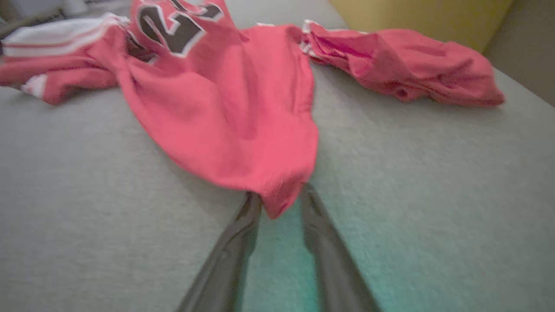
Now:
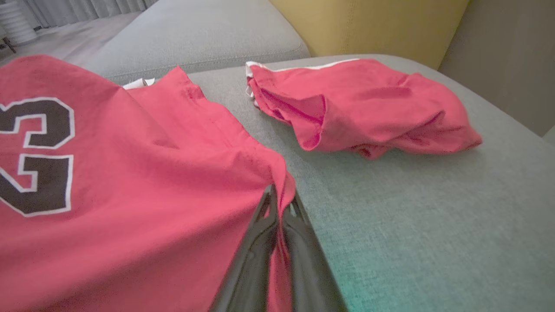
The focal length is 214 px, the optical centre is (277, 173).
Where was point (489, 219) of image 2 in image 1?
[501, 151]
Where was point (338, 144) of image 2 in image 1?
[383, 75]
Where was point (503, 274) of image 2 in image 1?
[508, 184]
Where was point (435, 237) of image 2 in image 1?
[454, 155]
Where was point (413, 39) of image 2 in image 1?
[454, 29]
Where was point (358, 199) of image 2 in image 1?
[392, 125]
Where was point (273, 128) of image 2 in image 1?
[324, 75]
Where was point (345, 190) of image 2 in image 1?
[382, 119]
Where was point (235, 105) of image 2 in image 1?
hidden
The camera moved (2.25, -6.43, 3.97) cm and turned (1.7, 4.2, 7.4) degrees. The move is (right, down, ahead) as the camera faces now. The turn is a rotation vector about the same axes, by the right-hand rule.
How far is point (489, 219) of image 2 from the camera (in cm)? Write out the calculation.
In image 1: (501, 151)
Lens distortion: too large to triangulate
Depth: about 13.4 cm
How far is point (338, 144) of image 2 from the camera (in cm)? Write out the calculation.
In image 1: (383, 75)
Lens distortion: small
Without the rotation = (383, 75) rotated by (-1.7, -4.2, -7.4) degrees = (351, 74)
Parallax in y = 74 - 144 = -70 px
Pixels from centre = 74 - 173 = -99 px
Depth = (focal length * move down - pixels from centre * move ahead) / parallax = (214 * (-6.43) - (-99) * 3.97) / (-70) = (-1376.02 - (-393.03)) / (-70) = -982.99 / (-70) = 14.0 cm
